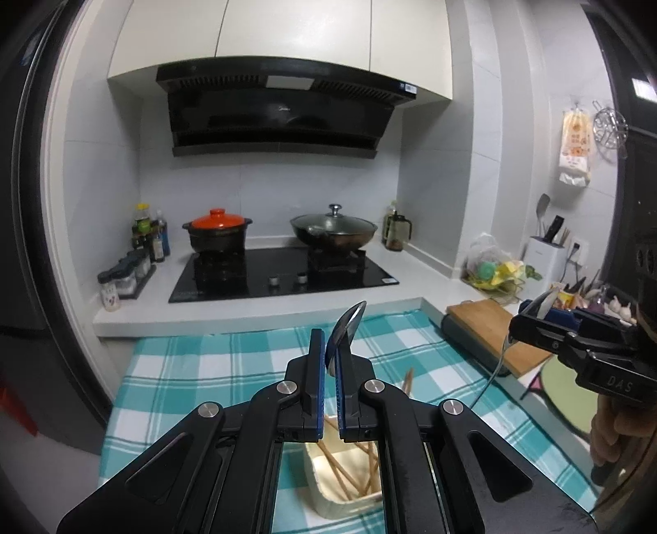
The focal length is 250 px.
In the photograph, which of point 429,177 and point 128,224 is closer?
point 128,224

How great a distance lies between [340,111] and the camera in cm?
84.7

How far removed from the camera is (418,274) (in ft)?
3.113

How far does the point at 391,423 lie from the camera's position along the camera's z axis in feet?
0.204

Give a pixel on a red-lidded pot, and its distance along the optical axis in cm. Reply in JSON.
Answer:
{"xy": [218, 232], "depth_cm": 74.2}

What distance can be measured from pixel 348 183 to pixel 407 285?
59.0cm

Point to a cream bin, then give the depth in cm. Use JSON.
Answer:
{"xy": [328, 489], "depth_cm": 28.0}

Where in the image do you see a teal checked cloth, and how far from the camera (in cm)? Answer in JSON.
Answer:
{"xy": [198, 369], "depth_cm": 49.4}

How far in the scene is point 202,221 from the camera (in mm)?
754

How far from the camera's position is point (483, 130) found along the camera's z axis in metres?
0.714

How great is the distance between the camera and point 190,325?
1.908 ft

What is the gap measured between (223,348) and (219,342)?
2.5cm

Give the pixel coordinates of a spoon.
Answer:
[351,320]

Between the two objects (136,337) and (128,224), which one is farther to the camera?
(128,224)

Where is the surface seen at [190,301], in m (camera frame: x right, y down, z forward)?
(-0.390, 0.084, 0.654)

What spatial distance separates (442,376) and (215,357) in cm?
54.1

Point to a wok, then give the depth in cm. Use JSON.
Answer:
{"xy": [332, 230], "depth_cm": 82.3}

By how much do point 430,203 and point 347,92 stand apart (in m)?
0.579

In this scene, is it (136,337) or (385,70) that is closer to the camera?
(136,337)

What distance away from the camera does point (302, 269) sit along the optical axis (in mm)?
911

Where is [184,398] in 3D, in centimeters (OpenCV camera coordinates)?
(-29.1, 25.8, 41.3)

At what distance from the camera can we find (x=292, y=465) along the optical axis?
1.055ft
